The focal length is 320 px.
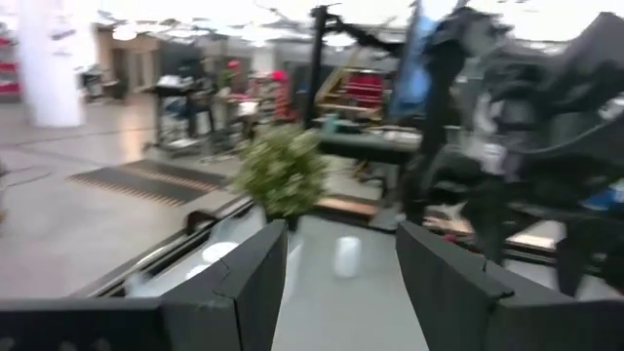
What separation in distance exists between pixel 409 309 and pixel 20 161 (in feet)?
14.372

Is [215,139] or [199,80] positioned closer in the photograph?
[199,80]

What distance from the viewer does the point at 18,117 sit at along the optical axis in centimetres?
472.2

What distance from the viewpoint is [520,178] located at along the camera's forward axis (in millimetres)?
269

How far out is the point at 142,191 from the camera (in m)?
2.880

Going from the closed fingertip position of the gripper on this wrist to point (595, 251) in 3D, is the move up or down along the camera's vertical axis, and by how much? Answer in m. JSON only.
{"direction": "down", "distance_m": 0.038}

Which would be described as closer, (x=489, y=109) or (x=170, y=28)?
(x=489, y=109)

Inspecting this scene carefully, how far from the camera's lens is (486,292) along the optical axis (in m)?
0.060

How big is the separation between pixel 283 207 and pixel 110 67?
561.5 cm

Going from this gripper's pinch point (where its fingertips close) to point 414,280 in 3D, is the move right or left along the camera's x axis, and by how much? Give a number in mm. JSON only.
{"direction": "right", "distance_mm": 19}

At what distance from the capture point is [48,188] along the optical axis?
2763 mm

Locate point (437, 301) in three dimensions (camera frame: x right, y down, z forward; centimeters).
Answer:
(3.1, 3.1, 7.9)

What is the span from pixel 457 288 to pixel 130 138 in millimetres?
5431

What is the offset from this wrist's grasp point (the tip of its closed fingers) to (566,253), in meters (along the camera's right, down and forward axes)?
(0.194, 0.042, 0.144)

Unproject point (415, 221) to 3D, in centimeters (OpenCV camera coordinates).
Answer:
(21.3, 9.1, 66.5)

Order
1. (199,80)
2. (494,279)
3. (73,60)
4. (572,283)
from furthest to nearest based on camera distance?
(73,60), (199,80), (572,283), (494,279)

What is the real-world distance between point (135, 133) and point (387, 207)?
528.6 centimetres

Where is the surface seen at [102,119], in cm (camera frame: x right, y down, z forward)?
(-330.1, -91.9, 487.1)

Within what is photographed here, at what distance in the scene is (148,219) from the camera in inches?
94.06

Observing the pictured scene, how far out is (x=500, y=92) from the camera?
1.077ft

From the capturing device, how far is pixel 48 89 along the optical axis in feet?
13.922

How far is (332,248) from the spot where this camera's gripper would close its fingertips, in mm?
500

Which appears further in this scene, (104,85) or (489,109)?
(104,85)

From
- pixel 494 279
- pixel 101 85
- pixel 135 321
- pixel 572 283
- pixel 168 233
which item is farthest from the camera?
pixel 101 85

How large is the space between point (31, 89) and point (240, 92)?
8.969 feet

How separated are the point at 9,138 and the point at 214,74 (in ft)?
8.683

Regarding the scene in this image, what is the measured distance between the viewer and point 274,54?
431.6 centimetres
